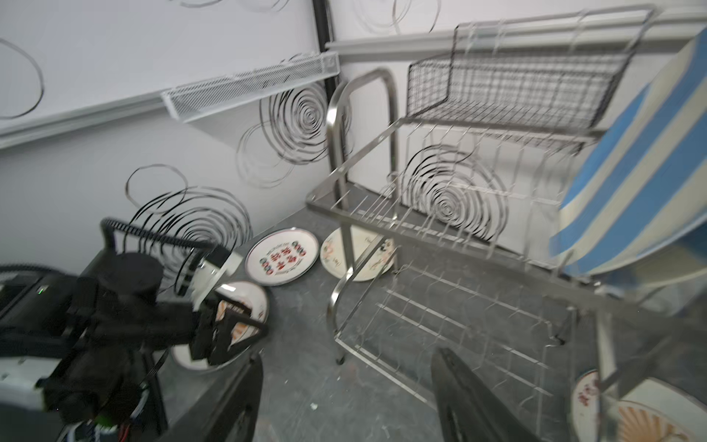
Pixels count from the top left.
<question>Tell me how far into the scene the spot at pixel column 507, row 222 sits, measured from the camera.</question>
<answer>607 millimeters</answer>
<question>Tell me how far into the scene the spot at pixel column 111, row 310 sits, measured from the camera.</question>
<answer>285 millimeters</answer>
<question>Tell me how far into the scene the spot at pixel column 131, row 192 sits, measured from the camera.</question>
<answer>583 millimeters</answer>
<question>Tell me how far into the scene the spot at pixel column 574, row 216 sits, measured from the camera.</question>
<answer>245 millimeters</answer>
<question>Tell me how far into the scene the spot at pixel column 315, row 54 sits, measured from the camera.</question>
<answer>717 millimeters</answer>
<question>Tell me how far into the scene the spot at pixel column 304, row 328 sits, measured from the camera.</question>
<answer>505 millimeters</answer>
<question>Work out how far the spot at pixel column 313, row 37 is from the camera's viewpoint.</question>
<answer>740 millimeters</answer>
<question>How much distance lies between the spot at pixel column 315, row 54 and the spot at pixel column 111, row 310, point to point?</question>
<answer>722 millimeters</answer>
